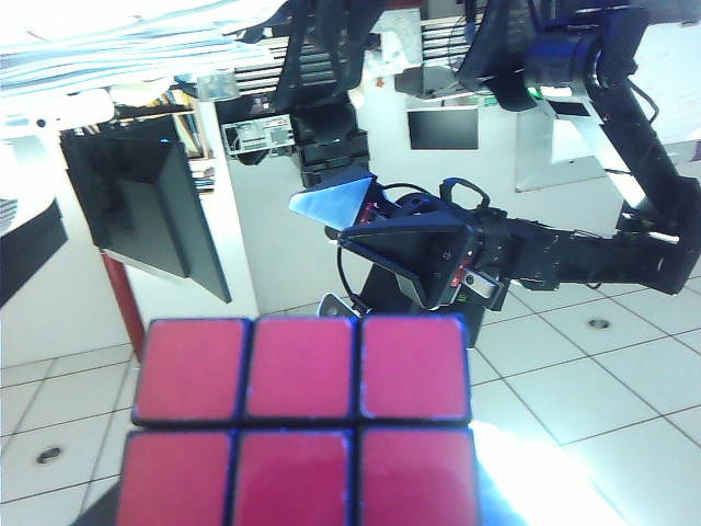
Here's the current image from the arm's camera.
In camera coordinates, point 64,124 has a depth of 61.1 centimeters.
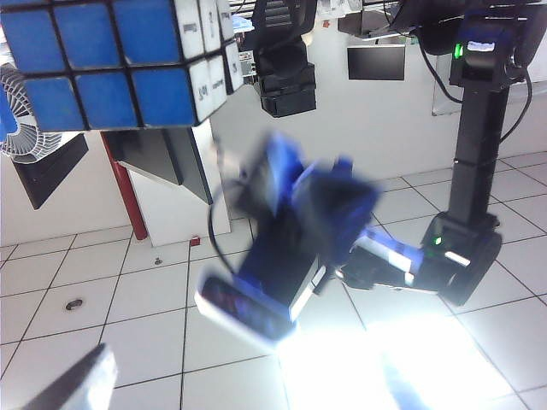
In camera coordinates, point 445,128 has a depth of 344.7 centimeters.
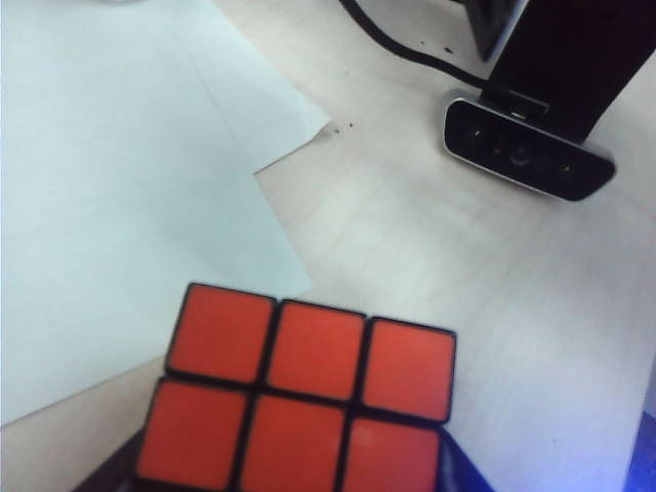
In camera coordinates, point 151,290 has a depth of 15.5 centimeters.
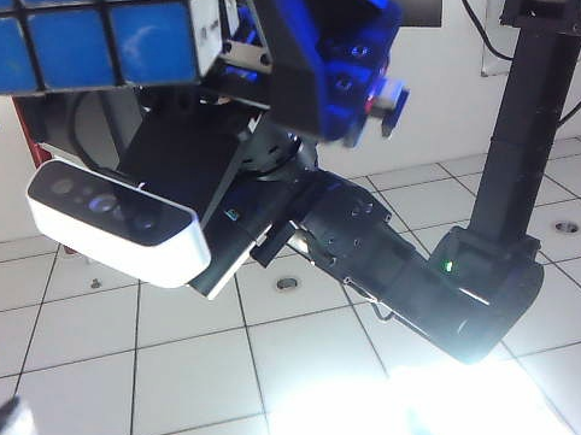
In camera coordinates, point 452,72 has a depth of 354.3 centimeters.
